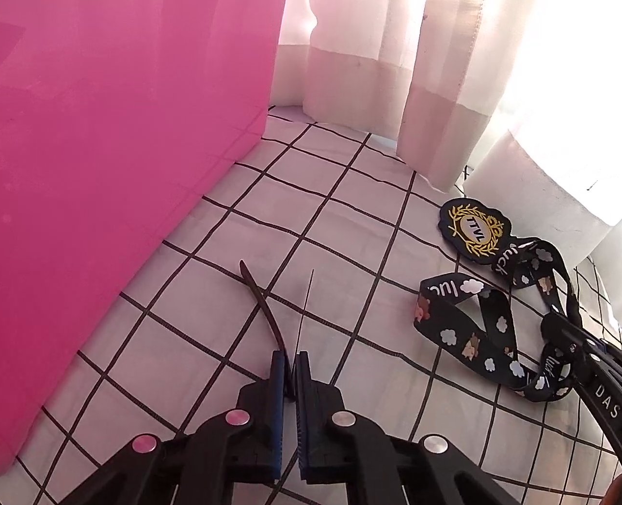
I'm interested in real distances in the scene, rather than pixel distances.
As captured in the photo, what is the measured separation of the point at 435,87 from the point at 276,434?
0.699ft

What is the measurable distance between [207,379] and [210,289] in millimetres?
47

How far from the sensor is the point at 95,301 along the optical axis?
10.7 cm

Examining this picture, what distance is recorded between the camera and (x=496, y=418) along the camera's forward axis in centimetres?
12.3

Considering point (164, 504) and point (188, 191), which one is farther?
point (188, 191)

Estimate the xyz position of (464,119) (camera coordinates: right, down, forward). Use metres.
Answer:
(0.105, -0.093, 0.171)

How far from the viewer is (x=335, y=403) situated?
0.284ft

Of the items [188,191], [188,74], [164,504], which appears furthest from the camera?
[188,191]

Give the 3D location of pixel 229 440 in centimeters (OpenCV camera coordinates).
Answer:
(-2.1, 4.8, 6.3)

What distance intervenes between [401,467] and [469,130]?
7.94 inches

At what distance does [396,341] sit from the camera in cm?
14.2

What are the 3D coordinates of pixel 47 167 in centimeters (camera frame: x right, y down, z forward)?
(-7.3, -2.7, 5.7)

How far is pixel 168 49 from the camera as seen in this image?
7.8 cm

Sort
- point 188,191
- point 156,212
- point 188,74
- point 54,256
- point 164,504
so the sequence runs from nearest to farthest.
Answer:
point 164,504
point 54,256
point 188,74
point 156,212
point 188,191

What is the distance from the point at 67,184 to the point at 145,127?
37 millimetres

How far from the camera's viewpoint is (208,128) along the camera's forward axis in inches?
5.30

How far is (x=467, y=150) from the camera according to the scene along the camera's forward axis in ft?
0.611

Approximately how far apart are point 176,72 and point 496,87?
0.608ft

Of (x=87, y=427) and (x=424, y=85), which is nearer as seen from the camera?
(x=87, y=427)

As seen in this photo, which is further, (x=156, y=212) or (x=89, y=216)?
(x=156, y=212)

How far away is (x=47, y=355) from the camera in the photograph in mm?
80

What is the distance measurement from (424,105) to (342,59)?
7.1cm

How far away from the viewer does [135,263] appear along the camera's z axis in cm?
13.0
